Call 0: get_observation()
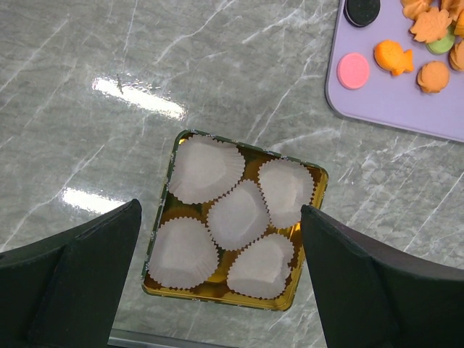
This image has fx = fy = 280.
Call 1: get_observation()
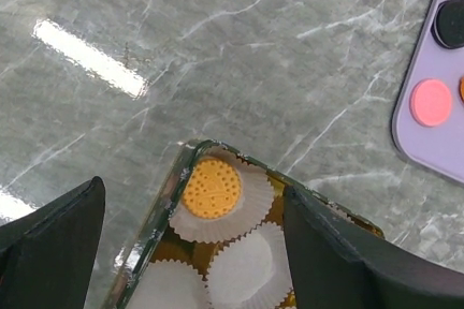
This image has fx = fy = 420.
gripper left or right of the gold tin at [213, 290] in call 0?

right

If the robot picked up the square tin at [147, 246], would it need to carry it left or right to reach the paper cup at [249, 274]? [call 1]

right

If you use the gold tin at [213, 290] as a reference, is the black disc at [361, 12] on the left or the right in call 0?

right

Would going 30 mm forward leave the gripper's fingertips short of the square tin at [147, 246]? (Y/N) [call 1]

Y.

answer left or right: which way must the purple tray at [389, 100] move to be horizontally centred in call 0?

left

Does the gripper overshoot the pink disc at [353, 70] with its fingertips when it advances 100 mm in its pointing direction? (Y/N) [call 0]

N.

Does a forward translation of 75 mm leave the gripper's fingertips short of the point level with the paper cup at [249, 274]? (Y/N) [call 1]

N.

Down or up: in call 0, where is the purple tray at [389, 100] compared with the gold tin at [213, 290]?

up

